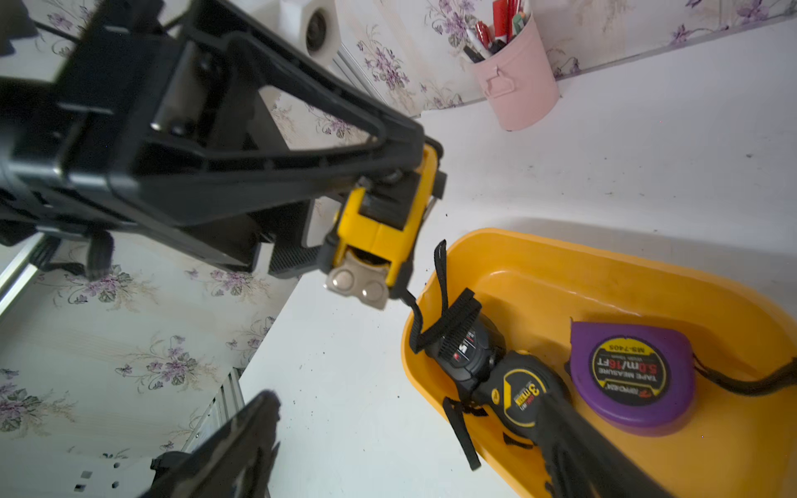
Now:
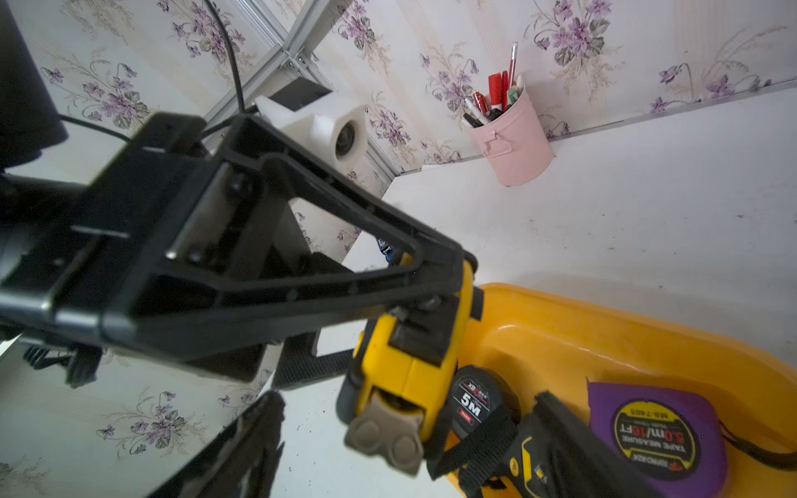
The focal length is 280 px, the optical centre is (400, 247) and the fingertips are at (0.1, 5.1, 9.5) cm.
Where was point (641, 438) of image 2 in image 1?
[616, 370]
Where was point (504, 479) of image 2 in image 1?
[486, 407]
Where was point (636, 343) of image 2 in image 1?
[623, 284]
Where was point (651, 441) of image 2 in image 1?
[625, 373]
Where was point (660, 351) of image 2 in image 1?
[645, 292]
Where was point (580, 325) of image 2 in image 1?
[569, 268]
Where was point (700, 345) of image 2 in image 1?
[684, 283]
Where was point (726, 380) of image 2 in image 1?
[706, 317]
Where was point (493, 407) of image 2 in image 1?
[479, 345]
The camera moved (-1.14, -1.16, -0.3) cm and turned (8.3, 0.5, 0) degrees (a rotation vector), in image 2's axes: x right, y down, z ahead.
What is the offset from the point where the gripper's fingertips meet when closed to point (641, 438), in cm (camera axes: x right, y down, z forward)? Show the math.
Same point in image 1: (616, 370)
Lens distortion: small, but non-square pixels can throw off triangulation
Depth by eye ≈ 18.4 cm
Right of the camera ≈ 15.9 cm
Down from the camera ≈ 11.8 cm
From the fingertips = (right, down, depth) - fingertips = (15.9, 11.8, 18.4) - (0.1, 5.1, 9.5) = (15.8, 6.7, 8.9) cm
Between the fingers? no
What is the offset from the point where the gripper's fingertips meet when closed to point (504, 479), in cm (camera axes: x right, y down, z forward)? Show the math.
Same point in image 1: (486, 407)
Lens distortion: small, but non-square pixels can throw off triangulation
Depth by eye ≈ 22.3 cm
Right of the camera ≈ 8.3 cm
Down from the camera ≈ 17.3 cm
From the fingertips = (right, down, depth) - fingertips = (8.3, 17.3, 22.3) - (0.1, 5.1, 9.5) = (8.2, 12.2, 12.8) cm
Between the fingers? no
